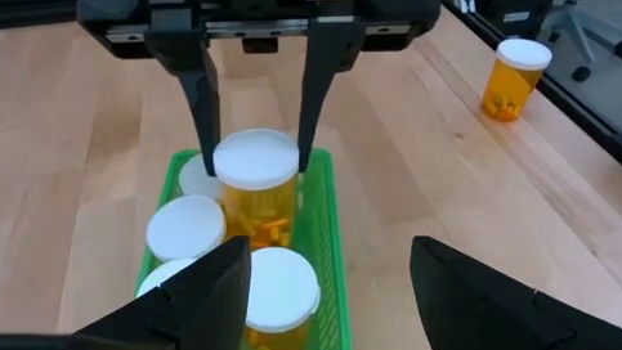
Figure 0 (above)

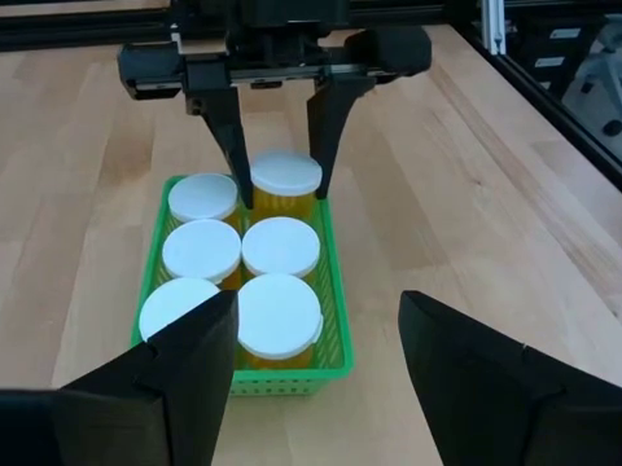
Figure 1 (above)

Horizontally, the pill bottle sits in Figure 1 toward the left.
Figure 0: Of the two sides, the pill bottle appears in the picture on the right.
